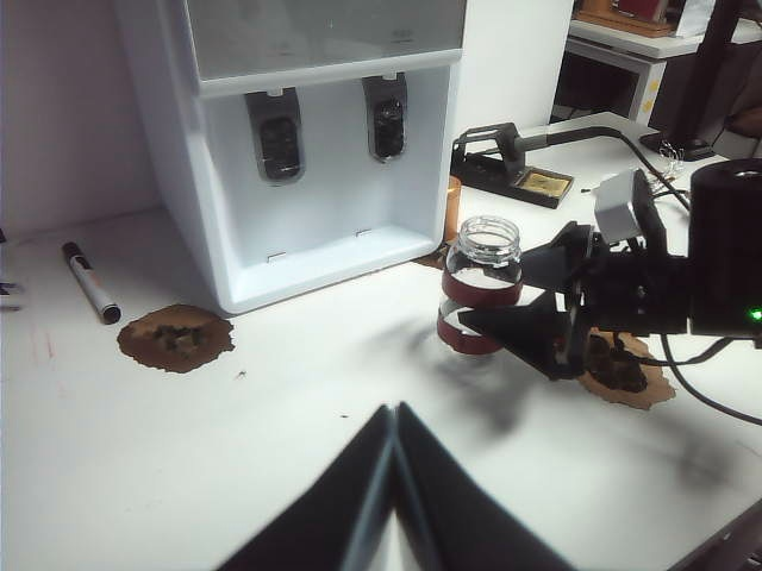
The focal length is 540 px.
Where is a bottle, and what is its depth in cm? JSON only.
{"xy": [482, 264], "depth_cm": 40.6}
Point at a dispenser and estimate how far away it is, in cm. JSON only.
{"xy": [298, 115], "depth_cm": 45.6}
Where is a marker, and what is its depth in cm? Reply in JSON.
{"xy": [110, 312], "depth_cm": 52.1}
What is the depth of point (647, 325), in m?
0.375
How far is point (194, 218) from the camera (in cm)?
50.4
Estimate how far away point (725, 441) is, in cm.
41.7
